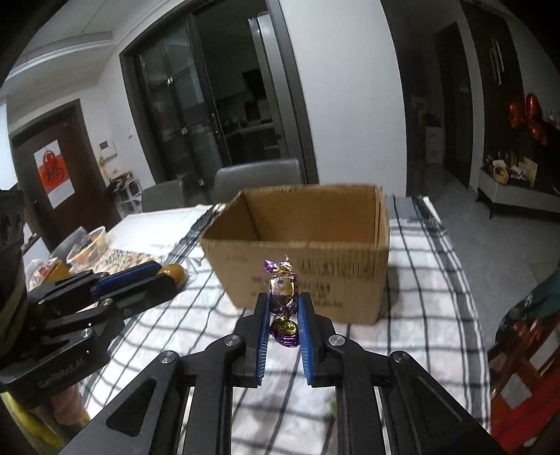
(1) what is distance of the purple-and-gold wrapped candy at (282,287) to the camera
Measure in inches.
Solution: 4.8
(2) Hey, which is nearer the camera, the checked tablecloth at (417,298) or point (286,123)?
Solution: checked tablecloth at (417,298)
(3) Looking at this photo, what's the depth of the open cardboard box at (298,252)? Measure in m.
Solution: 0.224
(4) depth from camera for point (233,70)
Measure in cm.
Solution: 271.4
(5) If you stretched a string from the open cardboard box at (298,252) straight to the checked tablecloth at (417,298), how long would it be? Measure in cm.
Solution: 22.6
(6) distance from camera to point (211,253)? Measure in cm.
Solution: 27.6
